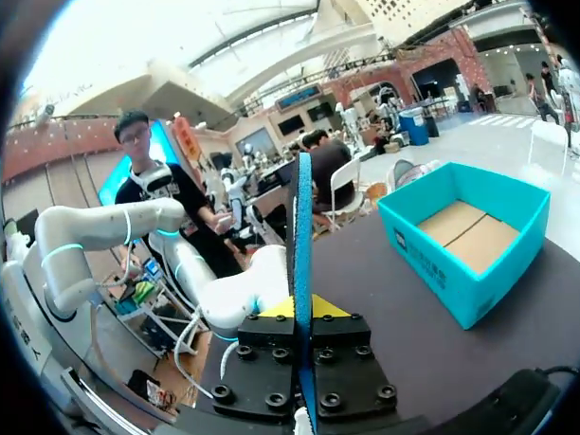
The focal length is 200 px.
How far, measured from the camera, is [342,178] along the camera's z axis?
1622 millimetres

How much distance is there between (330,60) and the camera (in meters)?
5.474

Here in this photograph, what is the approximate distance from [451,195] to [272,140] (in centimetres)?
692.7

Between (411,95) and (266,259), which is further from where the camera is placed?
(411,95)

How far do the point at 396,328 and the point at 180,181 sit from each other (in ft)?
3.575

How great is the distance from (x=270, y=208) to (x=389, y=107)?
3931mm

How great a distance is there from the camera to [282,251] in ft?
1.336

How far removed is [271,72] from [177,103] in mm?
3430

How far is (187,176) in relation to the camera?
98.0 cm

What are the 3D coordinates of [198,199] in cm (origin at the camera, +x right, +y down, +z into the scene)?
(-50.3, -10.0, 101.3)

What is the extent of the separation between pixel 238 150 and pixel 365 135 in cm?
454.0

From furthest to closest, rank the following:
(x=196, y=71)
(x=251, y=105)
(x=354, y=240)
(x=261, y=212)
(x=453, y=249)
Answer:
(x=251, y=105)
(x=196, y=71)
(x=261, y=212)
(x=354, y=240)
(x=453, y=249)

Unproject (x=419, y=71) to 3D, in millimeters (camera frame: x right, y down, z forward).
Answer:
(4235, -5049, 4311)

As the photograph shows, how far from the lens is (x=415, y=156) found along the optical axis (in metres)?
3.080

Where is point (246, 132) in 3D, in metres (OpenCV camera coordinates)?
(-1.641, -3.167, 6.848)

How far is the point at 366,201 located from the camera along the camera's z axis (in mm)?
2081

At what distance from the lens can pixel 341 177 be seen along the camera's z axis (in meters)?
1.611

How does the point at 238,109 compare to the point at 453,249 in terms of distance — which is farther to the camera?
the point at 238,109

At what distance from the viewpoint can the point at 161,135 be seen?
110.3 centimetres

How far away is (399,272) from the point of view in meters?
0.420

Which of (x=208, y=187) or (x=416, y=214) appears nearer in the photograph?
(x=416, y=214)

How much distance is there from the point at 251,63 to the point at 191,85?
221.3cm

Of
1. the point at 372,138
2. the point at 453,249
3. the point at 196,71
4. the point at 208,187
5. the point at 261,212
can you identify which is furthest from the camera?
the point at 196,71
